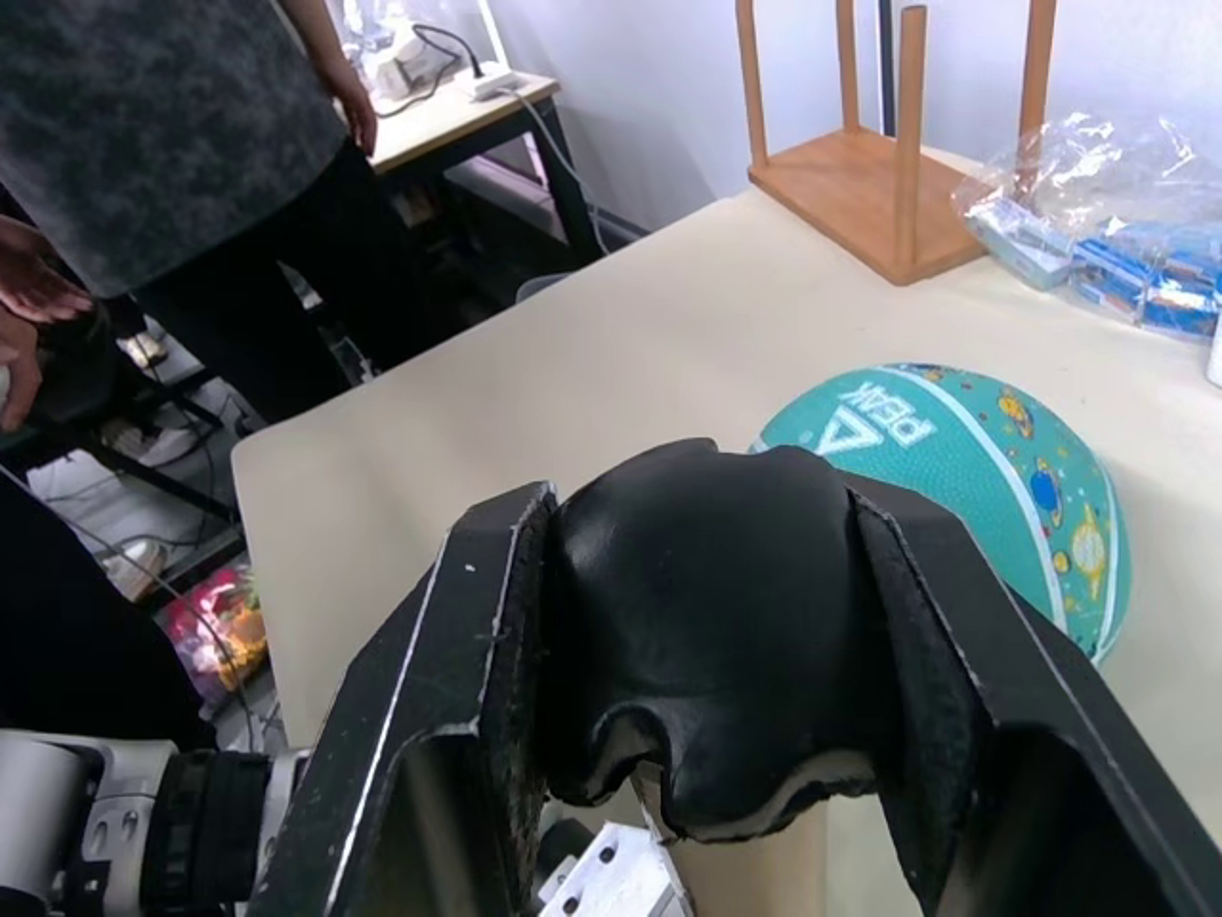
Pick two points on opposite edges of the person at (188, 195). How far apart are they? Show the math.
Actual size ≈ 39.9 cm
Edges: (50, 238), (375, 139)
Size in pixels = sqrt((375 - 50)^2 + (238 - 139)^2) = 340 px
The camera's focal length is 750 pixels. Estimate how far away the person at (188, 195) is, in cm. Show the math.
Depth = focal length * actual size / size in pixels = 750 * 39.9 / 340 = 88.0 cm
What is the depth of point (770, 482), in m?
0.082
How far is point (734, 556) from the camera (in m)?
0.074
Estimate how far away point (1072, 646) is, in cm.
6.2
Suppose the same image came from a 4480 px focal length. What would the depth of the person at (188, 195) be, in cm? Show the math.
Depth = focal length * actual size / size in pixels = 4480 * 39.9 / 340 = 525.7 cm
